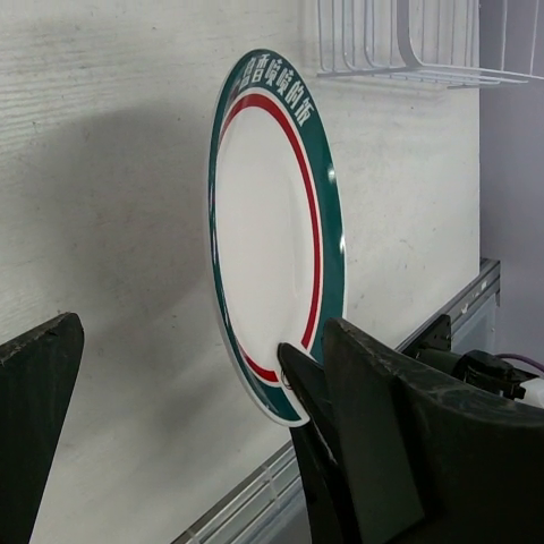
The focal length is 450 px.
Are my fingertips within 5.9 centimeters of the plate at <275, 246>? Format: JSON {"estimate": false}
